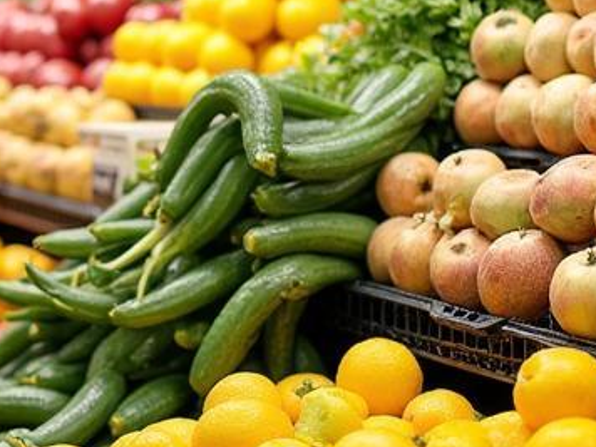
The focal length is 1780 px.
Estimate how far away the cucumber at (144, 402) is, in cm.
271.3
